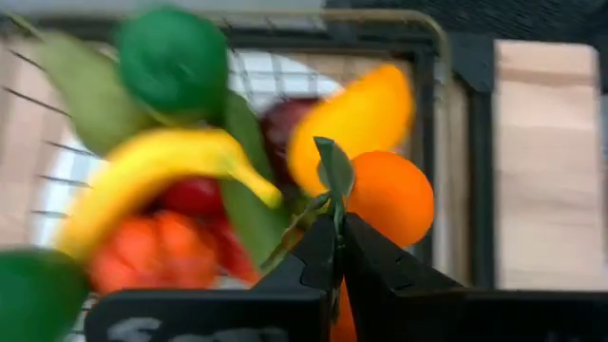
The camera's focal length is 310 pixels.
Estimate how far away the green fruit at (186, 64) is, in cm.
15.9
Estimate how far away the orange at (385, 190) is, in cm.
13.1
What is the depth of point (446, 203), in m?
0.29
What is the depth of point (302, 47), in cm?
31.3
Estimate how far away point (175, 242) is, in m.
0.19
